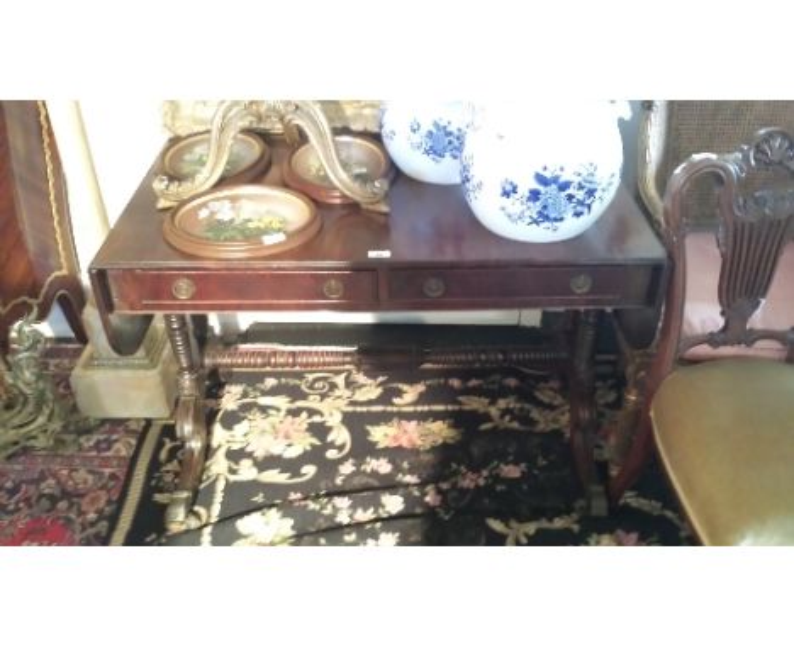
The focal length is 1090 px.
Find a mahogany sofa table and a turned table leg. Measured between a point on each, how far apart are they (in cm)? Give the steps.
Mahogany sofa table: at (375, 282), depth ≈ 189.2 cm
Turned table leg: at (187, 421), depth ≈ 229.1 cm
Gap across the image ≈ 49.0 cm
Depth gap = 229.1 − 189.2 = 39.9 cm
Total distance = √(gap across the image² + depth gap²) = √(49.0² + 39.9²) = 63.2 cm
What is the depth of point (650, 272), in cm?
188.8
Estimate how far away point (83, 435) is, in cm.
245.2
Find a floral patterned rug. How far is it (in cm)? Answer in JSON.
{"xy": [396, 465], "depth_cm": 234.9}
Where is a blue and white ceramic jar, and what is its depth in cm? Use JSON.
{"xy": [542, 167], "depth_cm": 176.5}
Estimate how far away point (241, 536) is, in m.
2.19
